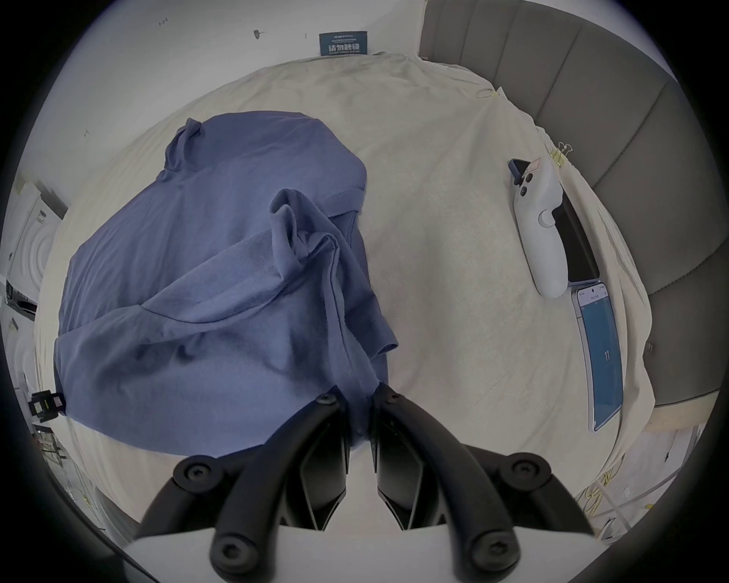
**Tell me how far into the scene point (250, 194) sits, measured from the camera. Round it. Reply in plain English.**
0.17 metres from the camera.

**What's the depth of point (232, 378) in this frame? Round it. Reply in plain English.**
About 0.13 metres.

**closer one? point (400, 475) / point (406, 227)
Reply in plain English.**
Point (400, 475) is closer to the camera.

**Say the depth of point (299, 242). Round it. Reply in plain English.**
Depth: 0.13 metres.

**Work out how far point (186, 262) is from the camera's viewpoint. Round it. Reply in plain English.**
It's 0.15 metres away.

**How far into the scene is point (396, 177), counting from the camera? Round it. Reply in plain English.**
The depth is 0.17 metres.

**How far is point (299, 242) to point (186, 262)? Round it. Reply in plain English.**
Estimated: 0.12 metres.

**Estimate how far point (396, 177) lies from point (250, 194) in the physical scene. Round it. Reply in plain English.**
About 0.14 metres, straight-line.

